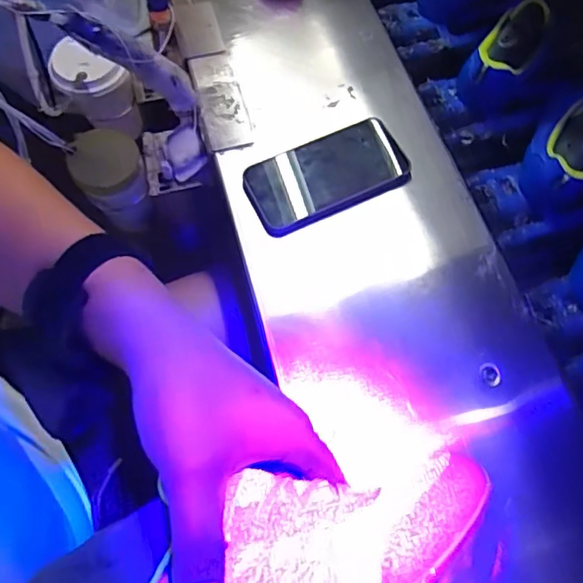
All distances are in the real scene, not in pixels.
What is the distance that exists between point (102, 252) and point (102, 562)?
150 millimetres

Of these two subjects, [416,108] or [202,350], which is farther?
[416,108]

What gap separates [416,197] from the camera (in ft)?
1.824

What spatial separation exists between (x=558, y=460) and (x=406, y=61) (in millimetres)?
494

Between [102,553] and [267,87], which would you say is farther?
[267,87]

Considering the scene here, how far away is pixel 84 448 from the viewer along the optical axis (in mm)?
534

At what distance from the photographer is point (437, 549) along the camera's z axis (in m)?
0.263

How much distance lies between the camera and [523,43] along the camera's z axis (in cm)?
55.2

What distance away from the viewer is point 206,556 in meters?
0.252

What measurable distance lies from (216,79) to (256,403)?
0.436 m

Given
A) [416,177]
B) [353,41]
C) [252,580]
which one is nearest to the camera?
[252,580]

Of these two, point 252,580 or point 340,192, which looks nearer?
point 252,580

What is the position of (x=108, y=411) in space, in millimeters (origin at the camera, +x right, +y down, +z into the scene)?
(-170, 106, 543)

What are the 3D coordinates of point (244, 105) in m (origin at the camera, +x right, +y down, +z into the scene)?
(-0.051, -0.210, 0.581)

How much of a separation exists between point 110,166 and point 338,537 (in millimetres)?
466

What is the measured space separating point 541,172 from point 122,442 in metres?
0.490

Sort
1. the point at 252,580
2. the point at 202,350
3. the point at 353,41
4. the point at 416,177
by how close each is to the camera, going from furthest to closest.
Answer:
1. the point at 353,41
2. the point at 416,177
3. the point at 202,350
4. the point at 252,580

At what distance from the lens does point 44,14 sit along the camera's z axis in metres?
0.433

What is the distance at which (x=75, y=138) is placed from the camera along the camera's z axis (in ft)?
1.938

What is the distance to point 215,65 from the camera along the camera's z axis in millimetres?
601

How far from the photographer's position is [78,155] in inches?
23.26

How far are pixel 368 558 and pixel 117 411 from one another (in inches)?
13.56

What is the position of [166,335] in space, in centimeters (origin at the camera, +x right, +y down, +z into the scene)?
(-6.3, 1.9, 28.5)
